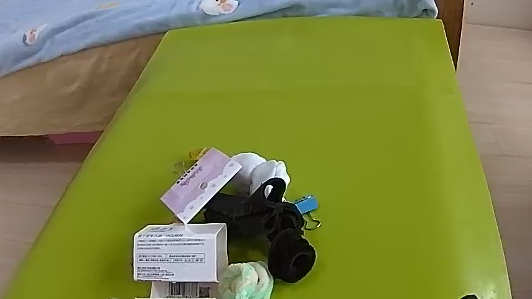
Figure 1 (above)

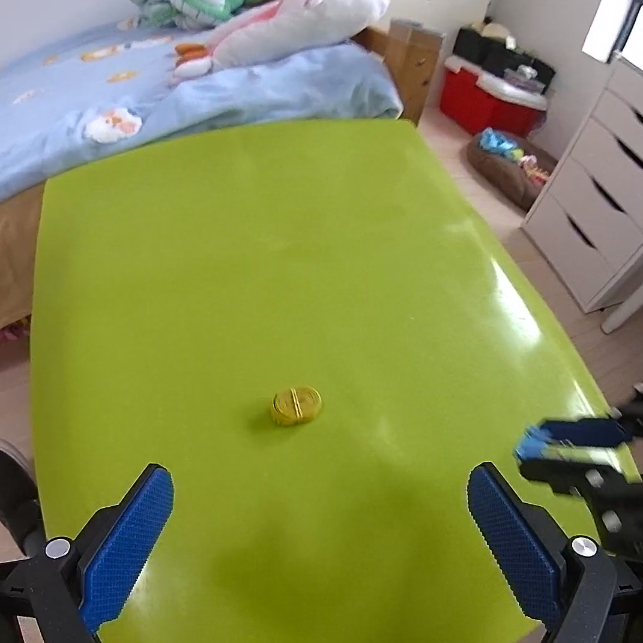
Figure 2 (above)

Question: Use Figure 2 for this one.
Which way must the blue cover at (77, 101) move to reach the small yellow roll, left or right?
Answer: right

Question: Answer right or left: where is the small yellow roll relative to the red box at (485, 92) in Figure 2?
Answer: left

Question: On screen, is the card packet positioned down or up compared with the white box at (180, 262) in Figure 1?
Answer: up

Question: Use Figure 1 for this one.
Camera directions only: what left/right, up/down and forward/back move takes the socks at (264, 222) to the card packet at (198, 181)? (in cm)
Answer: left: 5.5, then up: 3.0, then forward: 3.1

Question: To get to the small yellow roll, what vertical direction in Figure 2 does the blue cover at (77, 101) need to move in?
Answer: down

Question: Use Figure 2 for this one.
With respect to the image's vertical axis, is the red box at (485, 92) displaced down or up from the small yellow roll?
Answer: up

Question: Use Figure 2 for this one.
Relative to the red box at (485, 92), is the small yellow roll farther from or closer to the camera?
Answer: closer

